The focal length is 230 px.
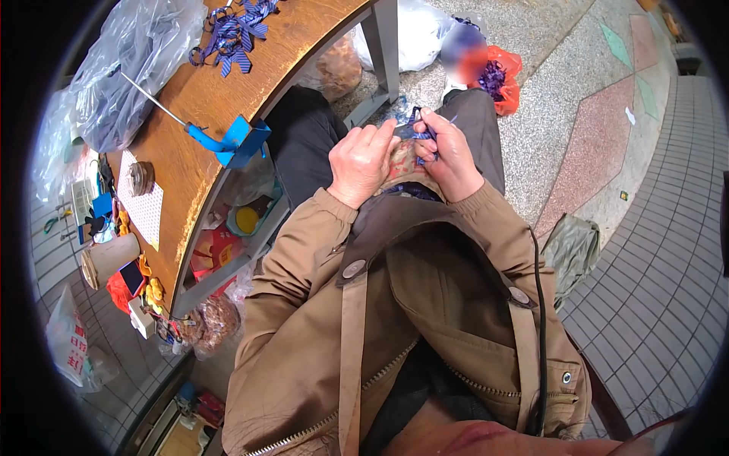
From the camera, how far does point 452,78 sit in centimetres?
70.0

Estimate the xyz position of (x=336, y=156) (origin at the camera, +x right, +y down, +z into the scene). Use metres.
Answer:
(-0.065, -0.093, 0.296)

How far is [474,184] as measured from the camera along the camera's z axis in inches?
11.64

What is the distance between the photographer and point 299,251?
31.1cm

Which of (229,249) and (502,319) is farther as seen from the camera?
(229,249)

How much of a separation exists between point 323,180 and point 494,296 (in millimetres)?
316

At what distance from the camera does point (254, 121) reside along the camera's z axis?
0.24 m

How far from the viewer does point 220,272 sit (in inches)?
29.88

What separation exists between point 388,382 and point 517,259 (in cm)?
26.8

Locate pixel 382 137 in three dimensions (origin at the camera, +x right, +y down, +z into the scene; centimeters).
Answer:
(-0.4, -11.7, 29.0)

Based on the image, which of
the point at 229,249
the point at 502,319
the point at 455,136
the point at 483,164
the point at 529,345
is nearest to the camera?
the point at 529,345

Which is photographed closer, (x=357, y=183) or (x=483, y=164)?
(x=357, y=183)

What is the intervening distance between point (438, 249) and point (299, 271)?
19.9 cm

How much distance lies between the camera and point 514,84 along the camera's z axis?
23.39 inches

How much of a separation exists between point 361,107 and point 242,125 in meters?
0.55

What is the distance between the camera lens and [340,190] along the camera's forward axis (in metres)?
0.33

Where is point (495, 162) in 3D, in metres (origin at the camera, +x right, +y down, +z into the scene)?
(0.227, -0.132, 0.432)

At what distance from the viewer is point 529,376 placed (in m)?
0.12

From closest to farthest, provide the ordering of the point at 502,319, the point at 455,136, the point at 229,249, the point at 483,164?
1. the point at 502,319
2. the point at 455,136
3. the point at 483,164
4. the point at 229,249

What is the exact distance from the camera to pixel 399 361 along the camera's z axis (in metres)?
0.15

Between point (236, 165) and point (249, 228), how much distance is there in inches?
24.75

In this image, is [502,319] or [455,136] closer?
[502,319]

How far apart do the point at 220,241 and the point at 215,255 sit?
0.07m
